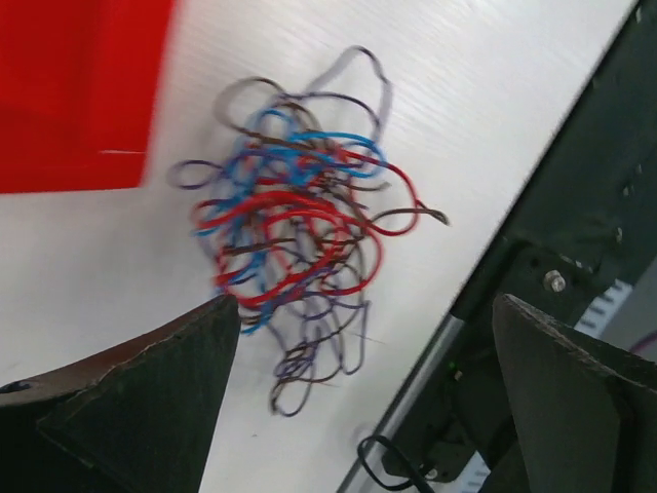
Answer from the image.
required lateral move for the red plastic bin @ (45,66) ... left
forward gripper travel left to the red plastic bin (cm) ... 9
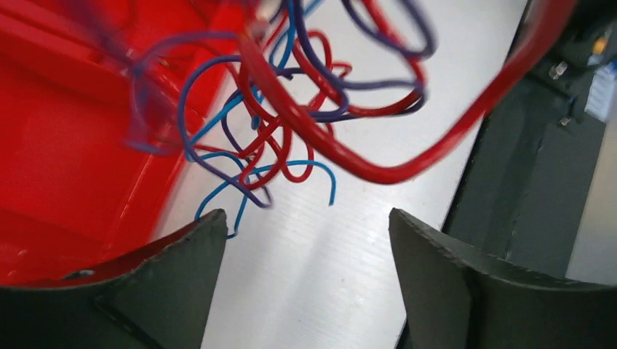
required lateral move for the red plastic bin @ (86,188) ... left
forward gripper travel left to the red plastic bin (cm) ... 7
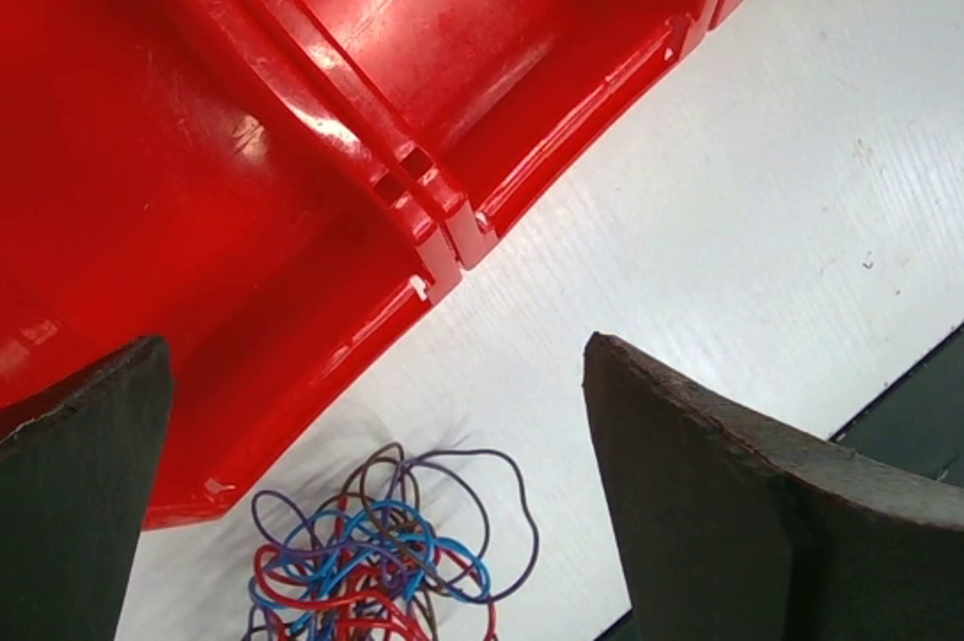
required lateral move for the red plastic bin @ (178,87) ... left
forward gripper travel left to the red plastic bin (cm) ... 13
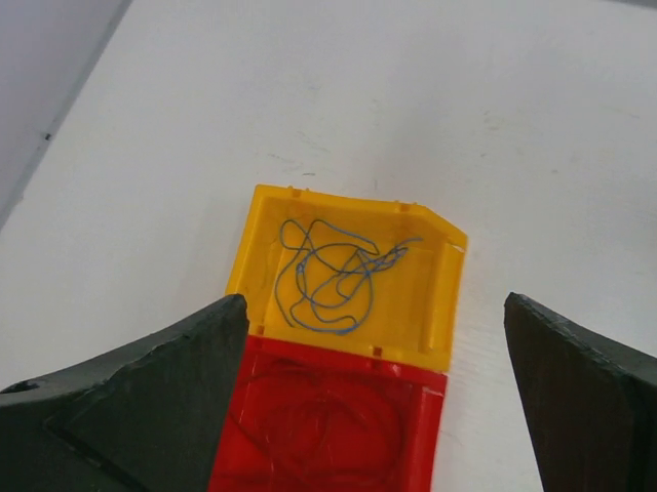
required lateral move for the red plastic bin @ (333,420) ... left
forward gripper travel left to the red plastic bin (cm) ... 5
